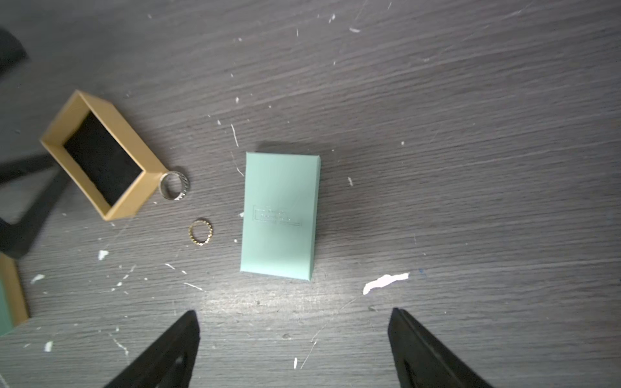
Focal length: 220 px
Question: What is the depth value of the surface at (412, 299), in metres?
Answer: 0.153 metres.

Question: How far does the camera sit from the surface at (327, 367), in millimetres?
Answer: 165 millimetres.

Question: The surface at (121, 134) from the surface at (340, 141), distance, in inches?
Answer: 6.6 inches.

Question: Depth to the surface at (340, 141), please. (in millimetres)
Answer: 156 millimetres.

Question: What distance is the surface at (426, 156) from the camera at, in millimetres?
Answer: 147 millimetres.

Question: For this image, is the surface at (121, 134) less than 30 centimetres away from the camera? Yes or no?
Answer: Yes.

